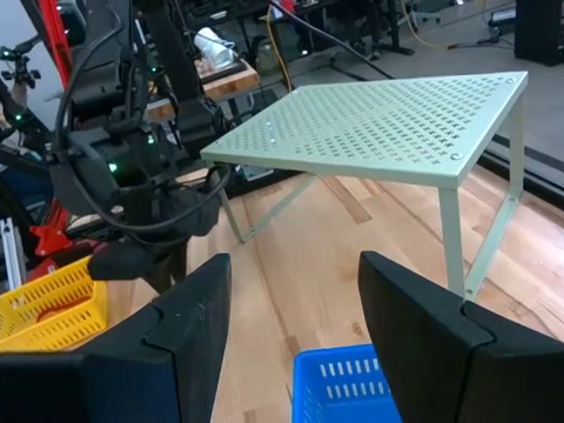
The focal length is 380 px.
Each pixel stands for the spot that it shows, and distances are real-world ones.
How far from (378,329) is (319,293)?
0.358 m

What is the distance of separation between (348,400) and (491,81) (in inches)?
14.36

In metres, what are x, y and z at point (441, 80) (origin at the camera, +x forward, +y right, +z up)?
(0.477, 0.196, 0.162)

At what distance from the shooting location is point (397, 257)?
460 mm

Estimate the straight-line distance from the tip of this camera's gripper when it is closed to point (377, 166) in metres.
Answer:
0.252

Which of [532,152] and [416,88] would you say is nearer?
[416,88]

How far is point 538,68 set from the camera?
2994 millimetres

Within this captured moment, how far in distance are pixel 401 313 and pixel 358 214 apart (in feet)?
1.566

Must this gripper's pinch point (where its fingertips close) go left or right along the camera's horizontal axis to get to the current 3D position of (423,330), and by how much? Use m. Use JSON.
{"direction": "right", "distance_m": 0.021}

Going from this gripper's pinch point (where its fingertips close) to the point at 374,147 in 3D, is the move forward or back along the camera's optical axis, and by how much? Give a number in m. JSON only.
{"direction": "forward", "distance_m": 0.265}

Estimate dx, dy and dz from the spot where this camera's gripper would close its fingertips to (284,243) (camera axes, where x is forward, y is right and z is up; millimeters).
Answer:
(434, -3, -28)

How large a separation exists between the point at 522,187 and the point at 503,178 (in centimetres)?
3.5

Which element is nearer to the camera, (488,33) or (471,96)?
(471,96)

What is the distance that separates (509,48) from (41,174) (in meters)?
3.954

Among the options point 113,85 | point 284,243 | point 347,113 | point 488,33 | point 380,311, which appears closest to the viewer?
point 380,311

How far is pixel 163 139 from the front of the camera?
447mm

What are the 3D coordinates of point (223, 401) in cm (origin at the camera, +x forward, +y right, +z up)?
(36.2, -5.6, -18.1)

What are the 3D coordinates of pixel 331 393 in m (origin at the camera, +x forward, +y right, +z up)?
(0.321, 0.042, -0.152)

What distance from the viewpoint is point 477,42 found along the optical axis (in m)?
3.682

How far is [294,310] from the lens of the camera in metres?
0.435

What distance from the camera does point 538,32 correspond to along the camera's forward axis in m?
2.980

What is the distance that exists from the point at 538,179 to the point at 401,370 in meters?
0.505

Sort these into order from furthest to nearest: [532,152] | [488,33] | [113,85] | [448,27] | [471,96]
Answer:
1. [448,27]
2. [488,33]
3. [532,152]
4. [471,96]
5. [113,85]

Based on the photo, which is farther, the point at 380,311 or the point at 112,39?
the point at 112,39

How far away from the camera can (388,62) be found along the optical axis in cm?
405.6

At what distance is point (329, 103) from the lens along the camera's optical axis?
1.703ft

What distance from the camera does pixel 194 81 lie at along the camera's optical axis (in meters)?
0.581
